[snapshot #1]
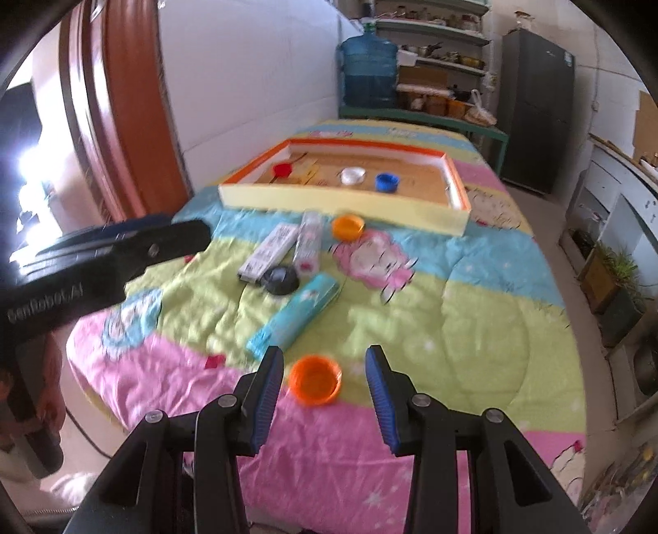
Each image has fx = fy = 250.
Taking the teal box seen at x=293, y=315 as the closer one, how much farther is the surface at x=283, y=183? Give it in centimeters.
roughly 16.6cm
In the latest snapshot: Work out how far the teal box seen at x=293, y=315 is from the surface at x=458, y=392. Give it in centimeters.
roughly 12.3cm
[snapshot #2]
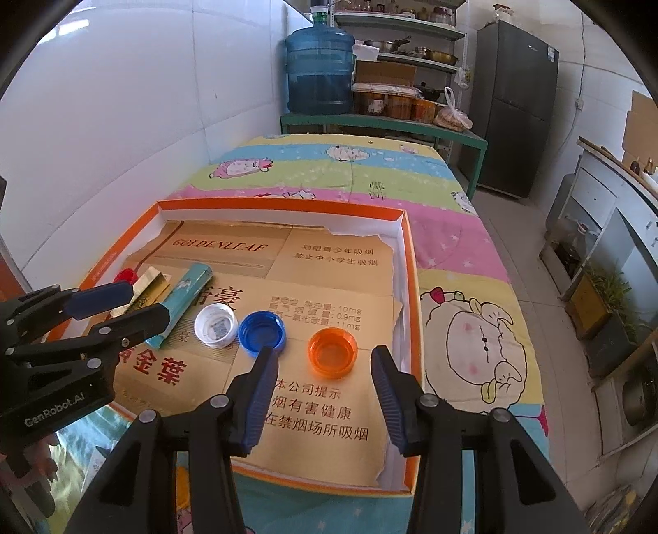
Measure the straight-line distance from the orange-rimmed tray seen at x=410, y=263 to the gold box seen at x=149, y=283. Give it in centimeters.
roughly 21.4cm
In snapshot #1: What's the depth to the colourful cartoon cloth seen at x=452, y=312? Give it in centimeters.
roughly 17.9cm
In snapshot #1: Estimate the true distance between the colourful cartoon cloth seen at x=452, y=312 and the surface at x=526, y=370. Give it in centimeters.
roughly 7.8cm
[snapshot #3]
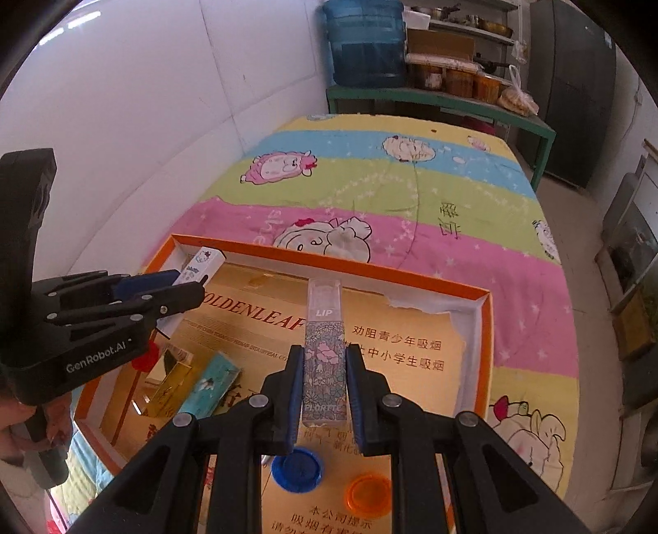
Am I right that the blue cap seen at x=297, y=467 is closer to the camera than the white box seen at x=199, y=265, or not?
yes
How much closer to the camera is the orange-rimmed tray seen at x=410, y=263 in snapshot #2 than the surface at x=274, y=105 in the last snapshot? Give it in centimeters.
27.3cm
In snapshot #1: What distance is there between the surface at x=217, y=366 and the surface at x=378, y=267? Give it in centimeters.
roughly 15.3cm
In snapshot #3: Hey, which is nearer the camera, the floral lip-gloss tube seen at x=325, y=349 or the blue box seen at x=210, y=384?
the floral lip-gloss tube
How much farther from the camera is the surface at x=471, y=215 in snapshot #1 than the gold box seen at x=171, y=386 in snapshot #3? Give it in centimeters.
12.0cm
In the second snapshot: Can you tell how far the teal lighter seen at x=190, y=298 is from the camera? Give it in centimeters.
roughly 17.9cm
